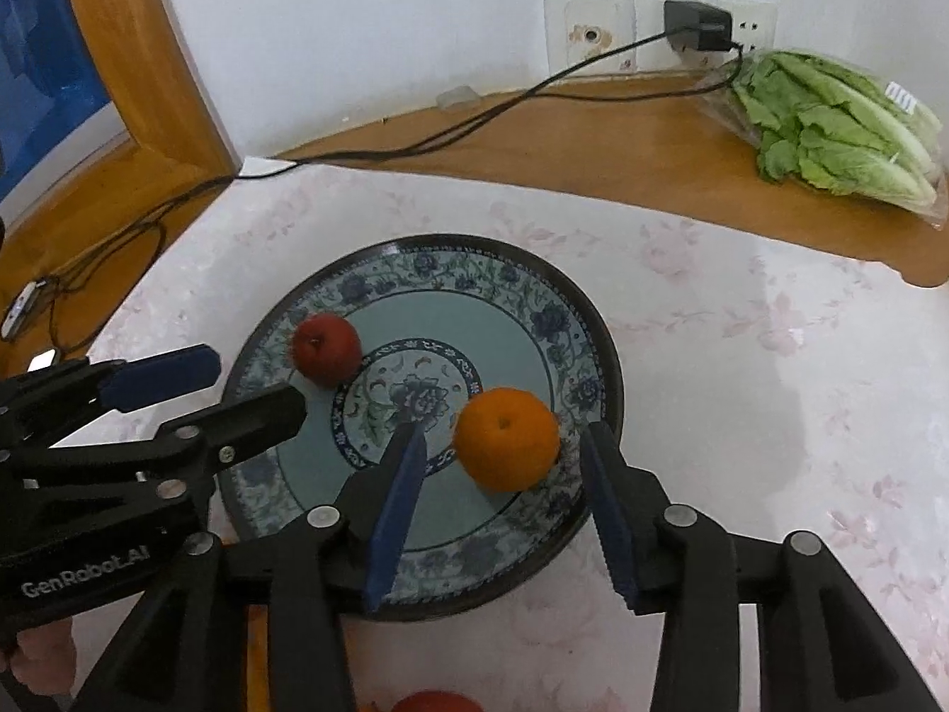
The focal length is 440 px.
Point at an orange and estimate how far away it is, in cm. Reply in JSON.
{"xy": [506, 438], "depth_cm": 13.3}
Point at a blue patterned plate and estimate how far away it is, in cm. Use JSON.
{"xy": [451, 317], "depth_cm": 20.2}
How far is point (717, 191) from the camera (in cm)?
25.4
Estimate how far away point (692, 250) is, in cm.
21.9
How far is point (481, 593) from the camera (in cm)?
11.8
